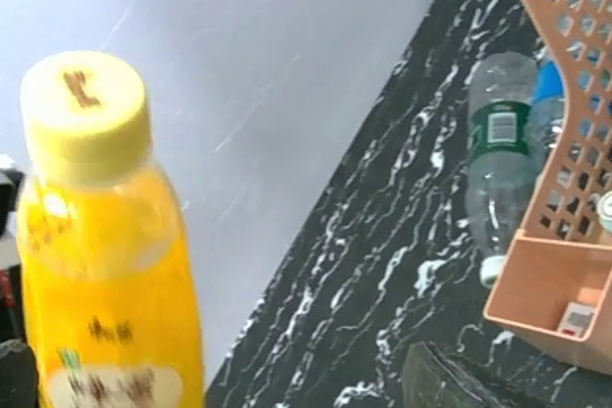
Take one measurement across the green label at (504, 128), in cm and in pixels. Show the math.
Physical size ≈ 4.6 cm
Edge pixels: (470, 130), (525, 128)
Apparent size = √((525 - 470)² + (130 - 128)²) = 55 px
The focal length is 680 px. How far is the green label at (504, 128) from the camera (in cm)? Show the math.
Distance = focal length × physical size / apparent size = 680 × 4.6 / 55 = 56.9 cm
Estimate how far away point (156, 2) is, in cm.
78.1
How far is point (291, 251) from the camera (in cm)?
90.0
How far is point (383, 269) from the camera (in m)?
0.736
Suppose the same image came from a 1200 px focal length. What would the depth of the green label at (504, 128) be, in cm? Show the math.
Distance = focal length × physical size / apparent size = 1200 × 4.6 / 55 = 100.4 cm
